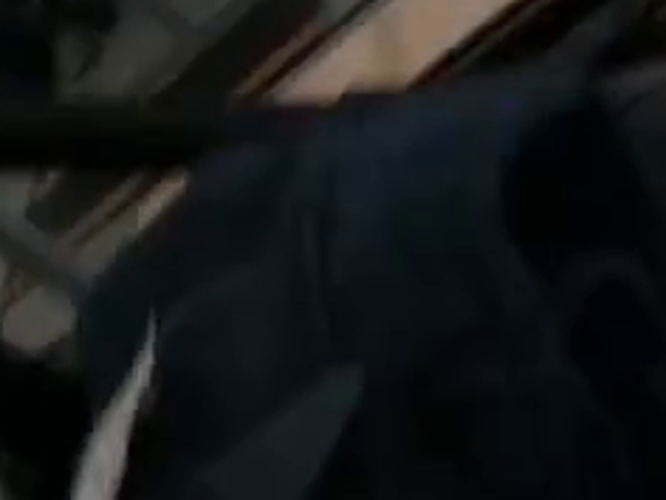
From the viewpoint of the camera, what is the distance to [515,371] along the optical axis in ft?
0.365

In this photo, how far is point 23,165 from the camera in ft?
0.979

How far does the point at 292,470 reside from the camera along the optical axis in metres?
0.078

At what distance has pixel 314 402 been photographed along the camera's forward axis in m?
0.093

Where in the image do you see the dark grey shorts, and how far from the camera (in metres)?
[495, 340], 0.113 metres

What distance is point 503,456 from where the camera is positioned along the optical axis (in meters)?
0.110

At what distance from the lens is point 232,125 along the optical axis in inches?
11.56

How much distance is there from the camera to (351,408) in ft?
0.311
